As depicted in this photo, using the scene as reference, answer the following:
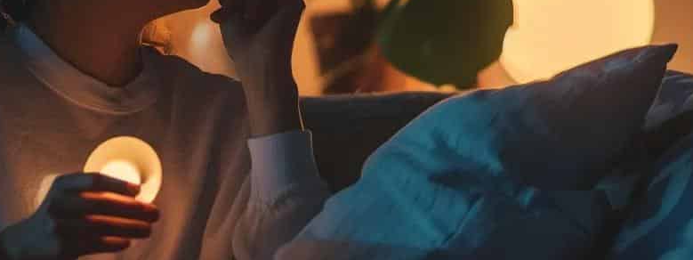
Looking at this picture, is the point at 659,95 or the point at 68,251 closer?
the point at 68,251

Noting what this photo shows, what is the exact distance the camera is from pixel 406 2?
7.32 feet

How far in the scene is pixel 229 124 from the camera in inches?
54.5

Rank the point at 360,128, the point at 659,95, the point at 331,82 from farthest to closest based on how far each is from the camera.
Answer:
the point at 331,82
the point at 360,128
the point at 659,95

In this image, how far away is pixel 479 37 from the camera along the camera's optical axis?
7.20 ft

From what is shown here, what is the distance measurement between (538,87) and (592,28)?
5.46 feet

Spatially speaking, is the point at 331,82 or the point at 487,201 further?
the point at 331,82

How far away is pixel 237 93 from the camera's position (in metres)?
1.40

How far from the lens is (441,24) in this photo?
2190 millimetres

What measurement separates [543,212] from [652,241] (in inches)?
3.5

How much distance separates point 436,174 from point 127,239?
242mm

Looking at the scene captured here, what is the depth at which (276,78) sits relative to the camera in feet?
4.23

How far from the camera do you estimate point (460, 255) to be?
98 cm

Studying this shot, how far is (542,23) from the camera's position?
2684mm

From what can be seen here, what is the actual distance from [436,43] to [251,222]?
98 centimetres

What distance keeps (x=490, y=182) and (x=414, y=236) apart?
70mm

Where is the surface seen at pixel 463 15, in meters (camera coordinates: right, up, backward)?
(0.18, 0.18, -2.18)

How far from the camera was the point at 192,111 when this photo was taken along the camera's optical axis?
1.36 m

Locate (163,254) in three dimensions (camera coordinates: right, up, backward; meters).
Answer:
(-0.17, -0.12, -1.29)

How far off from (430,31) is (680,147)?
1198 mm

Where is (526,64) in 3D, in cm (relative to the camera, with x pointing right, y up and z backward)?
(35, 13, -271)

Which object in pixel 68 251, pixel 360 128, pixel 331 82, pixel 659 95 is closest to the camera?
pixel 68 251

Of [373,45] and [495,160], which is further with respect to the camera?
[373,45]
